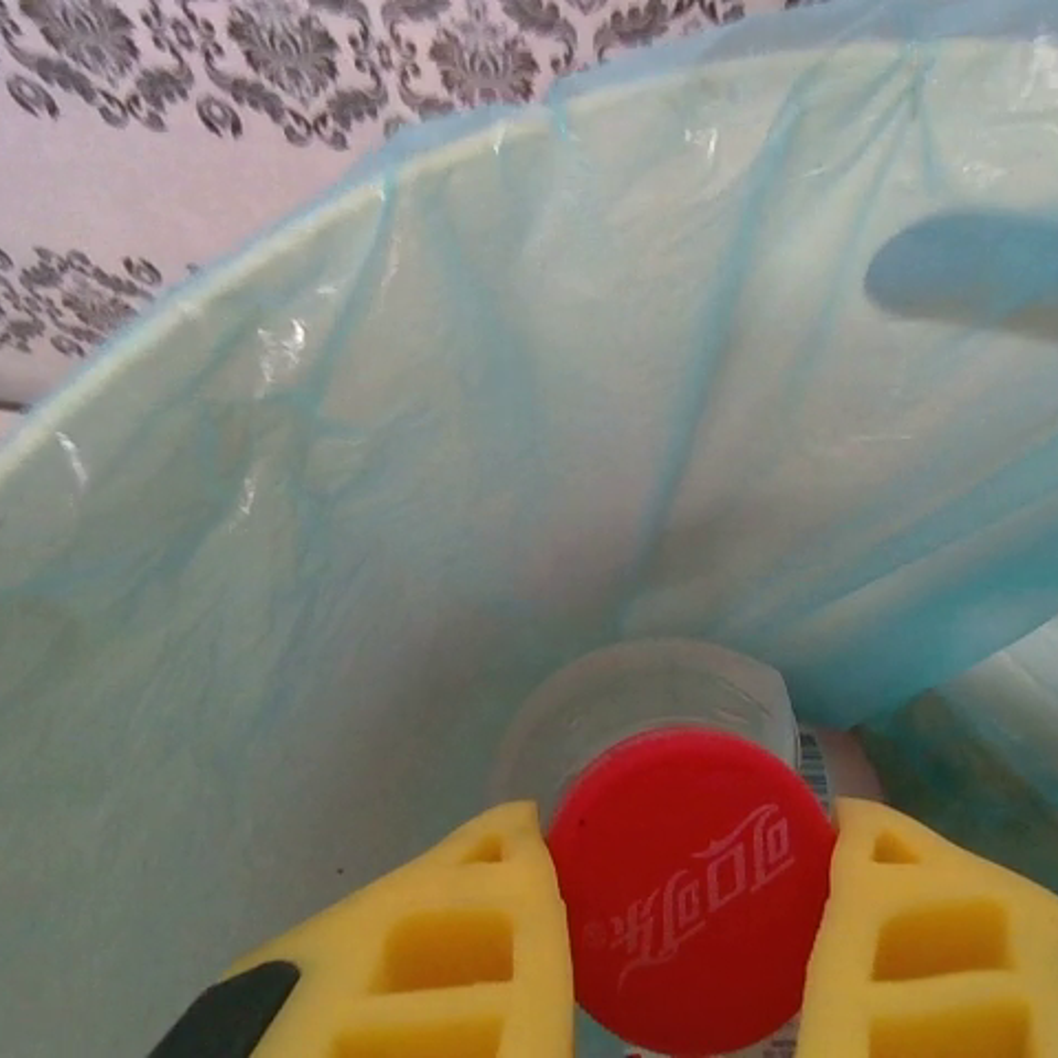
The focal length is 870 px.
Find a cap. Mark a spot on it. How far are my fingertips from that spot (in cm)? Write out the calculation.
Where the fingertips would meet: pixel (661, 865), depth: about 9.3 cm
Cap: pixel (691, 843), depth: about 8.1 cm
Ahead = object depth - fingertip depth = 8.1 - 9.3 = -1.2 cm
Right of the fingertips: about 0.3 cm
Down from the fingertips: about -0.7 cm
Distance = sqrt(ahead^2 + right^2 + down^2) = sqrt((-1.2)^2 + 0.3^2 + (-0.7)^2) = 1.4 cm
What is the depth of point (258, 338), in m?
0.10
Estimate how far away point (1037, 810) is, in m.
0.23
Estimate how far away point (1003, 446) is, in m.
0.17
